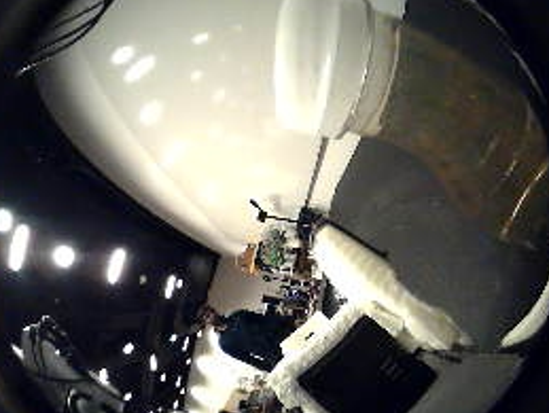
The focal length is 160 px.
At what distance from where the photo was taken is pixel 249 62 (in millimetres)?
441

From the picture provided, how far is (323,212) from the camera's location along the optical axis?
1.278m

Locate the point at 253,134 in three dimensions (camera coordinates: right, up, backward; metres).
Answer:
(-0.103, 0.352, -0.761)

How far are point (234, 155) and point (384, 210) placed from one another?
835 mm

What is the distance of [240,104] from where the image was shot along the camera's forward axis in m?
0.619

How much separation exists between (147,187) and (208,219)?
985 millimetres

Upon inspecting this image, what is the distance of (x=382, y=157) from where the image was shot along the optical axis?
393 millimetres

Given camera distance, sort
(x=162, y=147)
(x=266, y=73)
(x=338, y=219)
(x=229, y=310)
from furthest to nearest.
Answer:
(x=229, y=310), (x=162, y=147), (x=338, y=219), (x=266, y=73)

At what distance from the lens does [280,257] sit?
152.0cm

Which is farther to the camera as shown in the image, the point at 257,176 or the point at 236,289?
the point at 236,289

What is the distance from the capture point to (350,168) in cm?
70.3

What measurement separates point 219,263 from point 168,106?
6430mm

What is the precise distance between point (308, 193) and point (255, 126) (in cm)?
58.0

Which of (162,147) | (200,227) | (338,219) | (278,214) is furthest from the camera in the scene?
(200,227)

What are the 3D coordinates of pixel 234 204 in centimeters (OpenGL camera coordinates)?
(-39.4, 2.2, -158.0)

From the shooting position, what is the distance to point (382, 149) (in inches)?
15.64

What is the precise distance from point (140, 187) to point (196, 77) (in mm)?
2176

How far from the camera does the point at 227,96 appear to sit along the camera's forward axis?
1.931ft

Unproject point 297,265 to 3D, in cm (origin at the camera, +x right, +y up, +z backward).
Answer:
(22.5, -57.1, -151.8)

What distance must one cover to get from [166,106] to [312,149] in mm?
785

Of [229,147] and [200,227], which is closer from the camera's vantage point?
[229,147]

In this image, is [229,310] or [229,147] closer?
[229,147]

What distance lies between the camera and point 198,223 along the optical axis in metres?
2.754
